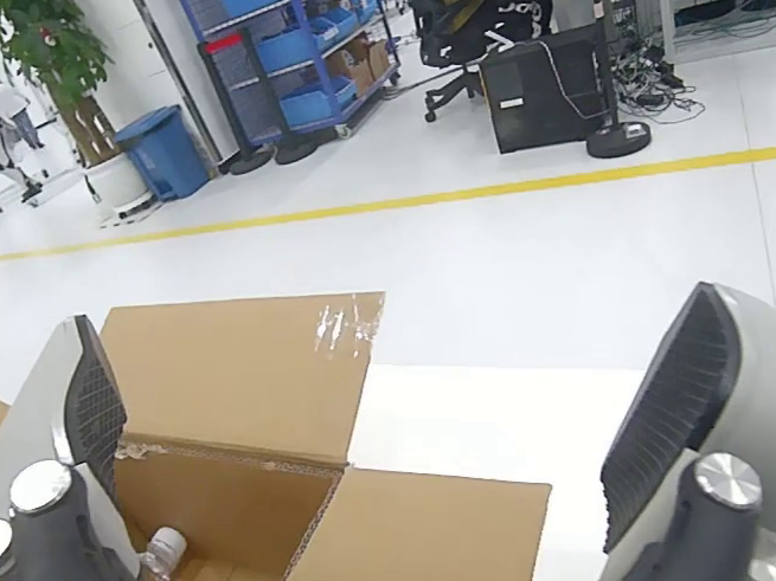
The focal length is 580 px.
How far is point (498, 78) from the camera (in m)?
2.577
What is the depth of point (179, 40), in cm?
362.4
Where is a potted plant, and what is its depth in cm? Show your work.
Pixel: (18, 2)
Edges: (6, 60), (78, 6)
Apparent span = sqrt((78 - 6)^2 + (60 - 6)^2) = 90 px
Actual span: about 53.1 cm
Depth = focal length * actual span / apparent span = 580 * 53.1 / 90 = 342.2 cm
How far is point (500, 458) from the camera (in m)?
0.492
